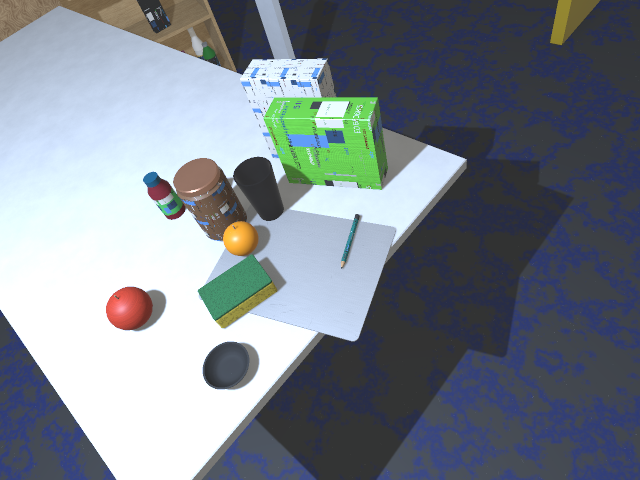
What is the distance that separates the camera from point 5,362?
1648 mm

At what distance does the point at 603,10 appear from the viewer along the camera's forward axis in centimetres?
207.5

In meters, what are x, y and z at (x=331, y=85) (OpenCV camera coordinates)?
(0.021, -0.287, 0.833)

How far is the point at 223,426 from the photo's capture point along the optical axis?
0.66 m

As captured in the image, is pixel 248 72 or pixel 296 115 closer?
pixel 296 115

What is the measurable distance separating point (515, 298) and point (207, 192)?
1.02 meters

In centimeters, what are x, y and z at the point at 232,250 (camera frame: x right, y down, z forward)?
(-15.6, 1.9, 80.0)

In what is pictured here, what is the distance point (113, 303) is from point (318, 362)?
76.5 cm

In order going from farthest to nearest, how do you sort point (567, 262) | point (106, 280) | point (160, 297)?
point (567, 262), point (106, 280), point (160, 297)

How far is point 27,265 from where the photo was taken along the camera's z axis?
0.95m

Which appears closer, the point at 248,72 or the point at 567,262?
the point at 248,72

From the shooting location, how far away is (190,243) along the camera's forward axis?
88.6 centimetres

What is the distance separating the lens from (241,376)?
686 mm

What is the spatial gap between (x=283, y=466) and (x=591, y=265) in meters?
1.08

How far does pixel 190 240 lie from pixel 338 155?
33.8cm

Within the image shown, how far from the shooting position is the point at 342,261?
768 mm

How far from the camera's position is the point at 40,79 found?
1.47 meters
